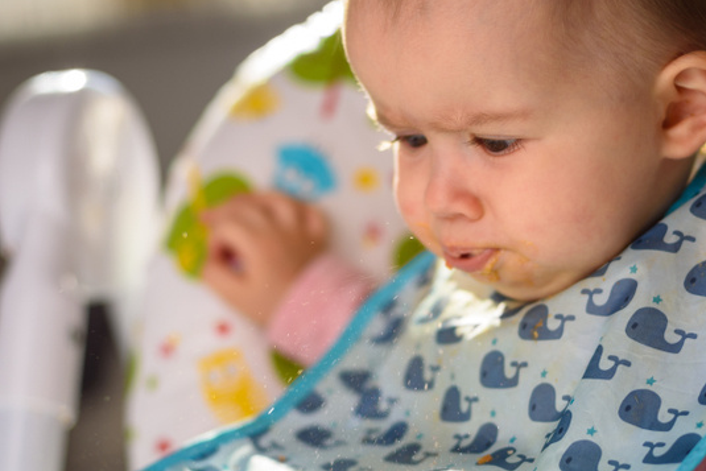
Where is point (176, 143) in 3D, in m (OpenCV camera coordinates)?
(-0.31, -0.16, 2.09)

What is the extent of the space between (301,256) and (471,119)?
0.98 feet

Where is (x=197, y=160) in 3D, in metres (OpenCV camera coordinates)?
(-0.11, -0.06, 0.88)

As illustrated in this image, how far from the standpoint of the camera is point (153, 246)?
89cm

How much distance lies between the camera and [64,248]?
0.81 m

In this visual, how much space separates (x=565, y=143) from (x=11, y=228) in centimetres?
42

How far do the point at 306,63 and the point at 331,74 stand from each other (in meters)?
0.02

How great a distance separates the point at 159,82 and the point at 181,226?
50.8 inches

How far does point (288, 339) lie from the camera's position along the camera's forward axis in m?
0.81

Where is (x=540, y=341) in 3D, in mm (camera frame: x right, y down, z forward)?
(96, 54, 606)

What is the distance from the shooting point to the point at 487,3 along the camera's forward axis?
1.81ft

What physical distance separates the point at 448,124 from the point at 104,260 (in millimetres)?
369

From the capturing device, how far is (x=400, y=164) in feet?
2.03

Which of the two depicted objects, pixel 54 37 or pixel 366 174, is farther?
pixel 54 37

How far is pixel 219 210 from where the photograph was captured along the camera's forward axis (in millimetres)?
855

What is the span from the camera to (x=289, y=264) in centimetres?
82

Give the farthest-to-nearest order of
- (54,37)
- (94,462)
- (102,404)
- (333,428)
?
(54,37)
(102,404)
(94,462)
(333,428)

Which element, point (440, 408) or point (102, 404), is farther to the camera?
point (102, 404)

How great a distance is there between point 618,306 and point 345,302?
0.26 metres

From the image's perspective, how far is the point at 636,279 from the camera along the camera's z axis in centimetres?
58

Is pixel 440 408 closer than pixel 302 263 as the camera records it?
Yes

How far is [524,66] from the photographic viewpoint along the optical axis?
552 millimetres

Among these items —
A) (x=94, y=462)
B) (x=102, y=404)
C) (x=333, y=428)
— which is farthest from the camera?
(x=102, y=404)
